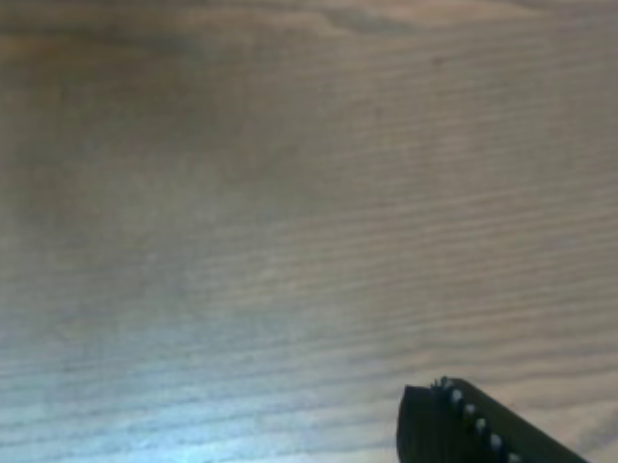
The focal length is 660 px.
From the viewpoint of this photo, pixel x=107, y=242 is 255 millimetres away.
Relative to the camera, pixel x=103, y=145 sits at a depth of 257 millimetres.
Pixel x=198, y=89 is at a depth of 270 millimetres.
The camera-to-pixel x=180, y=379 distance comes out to 261 millimetres.
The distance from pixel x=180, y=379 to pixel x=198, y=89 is 119 millimetres.
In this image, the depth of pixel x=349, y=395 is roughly 282 millimetres.
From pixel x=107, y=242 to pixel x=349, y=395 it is 118 millimetres.
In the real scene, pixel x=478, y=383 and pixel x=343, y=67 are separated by 147 millimetres, point to point.
